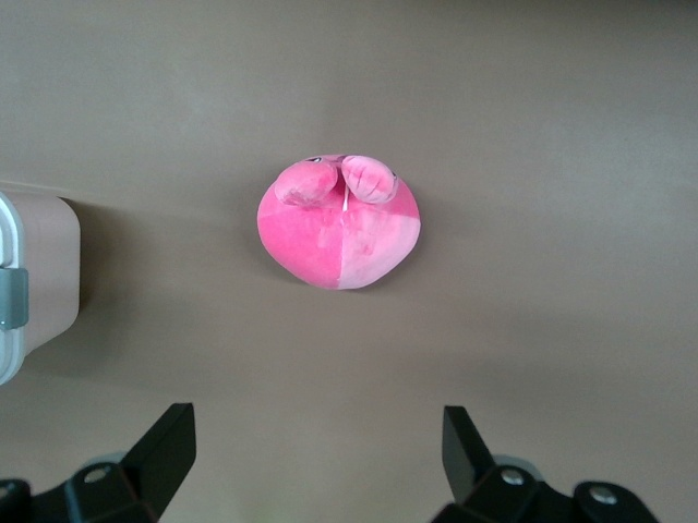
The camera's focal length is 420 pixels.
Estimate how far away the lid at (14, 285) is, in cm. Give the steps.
True span ≈ 18.2 cm
Edges: (14, 207), (14, 375)
Span in pixels = 375 - 207 = 168 px
Distance = focal length × true span / span in pixels = 420 × 18.2 / 168 = 45.5 cm
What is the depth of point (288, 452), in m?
0.62
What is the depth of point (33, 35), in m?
0.53
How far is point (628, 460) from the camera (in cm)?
60.8
